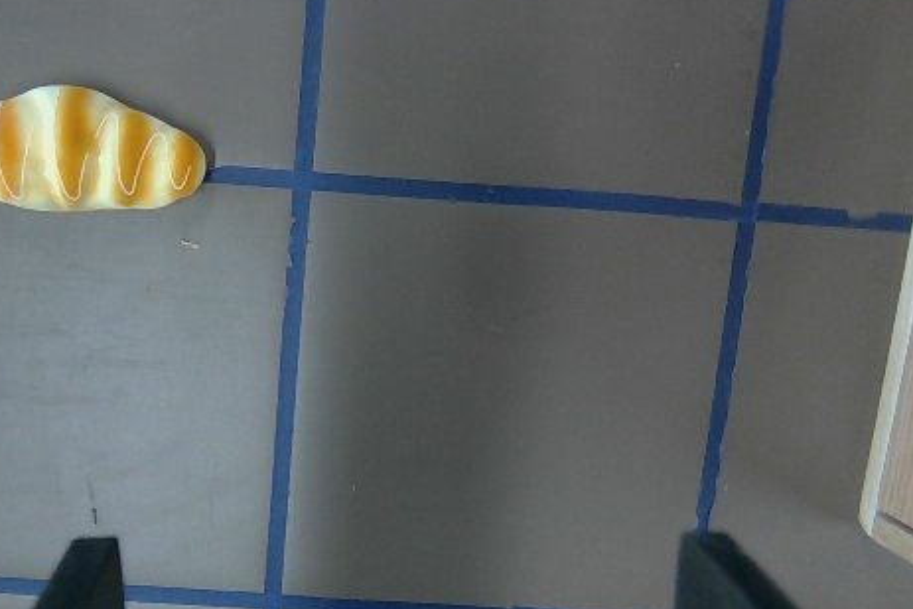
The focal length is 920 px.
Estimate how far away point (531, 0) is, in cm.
43.0
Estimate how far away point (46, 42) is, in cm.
43.1
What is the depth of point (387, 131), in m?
0.439
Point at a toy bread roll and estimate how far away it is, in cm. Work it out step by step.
Position in the image: (70, 154)
Edges: (70, 85), (70, 209)
Size in pixels = 209 - 85 = 124 px
True size: about 5.5 cm
Depth = focal length * true size / size in pixels = 920 * 5.5 / 124 = 40.8 cm
